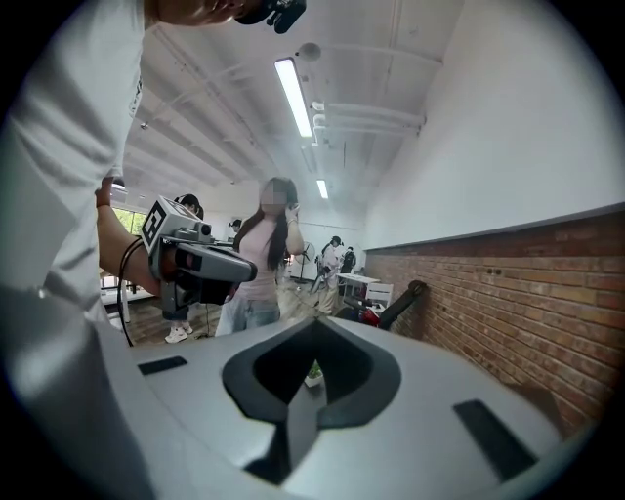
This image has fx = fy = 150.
From this vantage point, how far off is the surface at (372, 241) (m)? -> roughly 3.62 m
From this vantage point, how far off is the surface at (368, 167) (m)? -> roughly 2.93 m
From this vantage point, how far off is the surface at (414, 241) (m)? -> roughly 1.47 m
From this vantage point, how far off is the surface at (425, 289) (m)? -> roughly 1.29 m
